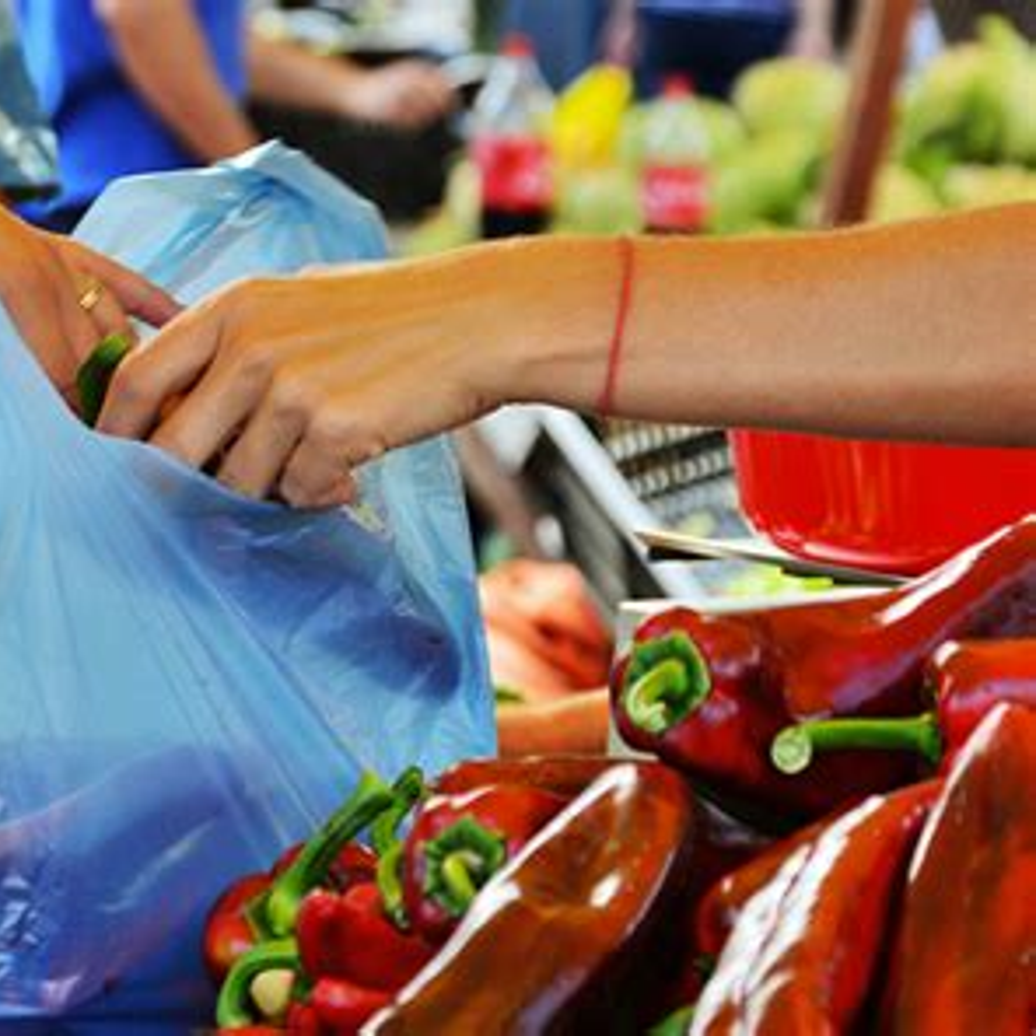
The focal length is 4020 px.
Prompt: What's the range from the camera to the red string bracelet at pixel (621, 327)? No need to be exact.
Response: About 143 cm.

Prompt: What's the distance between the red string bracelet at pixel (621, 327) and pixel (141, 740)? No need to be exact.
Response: Roughly 24 cm in a straight line.

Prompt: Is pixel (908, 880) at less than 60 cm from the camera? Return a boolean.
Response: false

